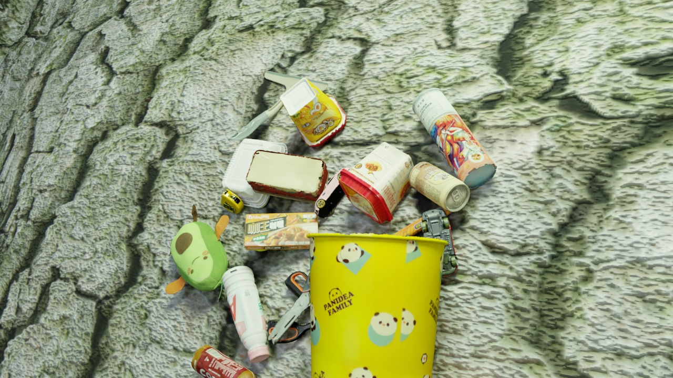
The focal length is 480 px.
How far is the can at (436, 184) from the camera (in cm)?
89.6
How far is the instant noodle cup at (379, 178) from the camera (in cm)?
95.4
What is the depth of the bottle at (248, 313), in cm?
99.8
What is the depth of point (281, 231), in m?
1.008
